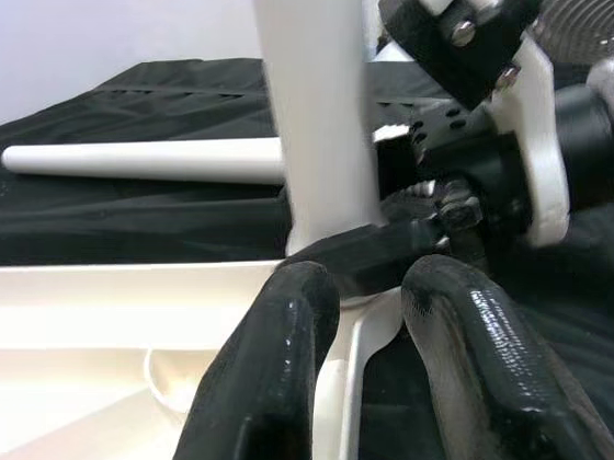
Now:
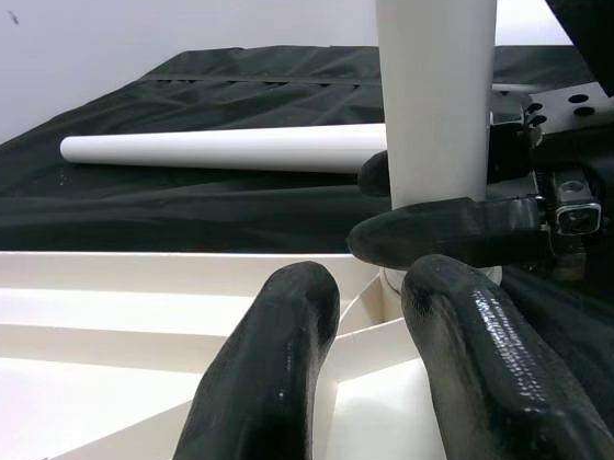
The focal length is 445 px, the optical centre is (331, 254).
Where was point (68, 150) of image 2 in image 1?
[11, 160]
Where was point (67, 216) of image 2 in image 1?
[3, 228]
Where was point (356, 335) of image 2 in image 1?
hidden
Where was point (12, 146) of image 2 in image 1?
out of view
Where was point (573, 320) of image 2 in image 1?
hidden
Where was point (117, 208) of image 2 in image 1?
[58, 220]
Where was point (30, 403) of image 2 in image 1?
out of view
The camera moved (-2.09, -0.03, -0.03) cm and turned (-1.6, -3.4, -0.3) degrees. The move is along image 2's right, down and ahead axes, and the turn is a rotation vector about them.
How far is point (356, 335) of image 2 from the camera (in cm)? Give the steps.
Same point in image 1: hidden, so can't triangulate
Estimated depth ≈ 18.6 cm
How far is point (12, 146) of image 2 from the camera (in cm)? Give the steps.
Same point in image 1: out of view, so can't triangulate
Estimated depth ≈ 50.6 cm
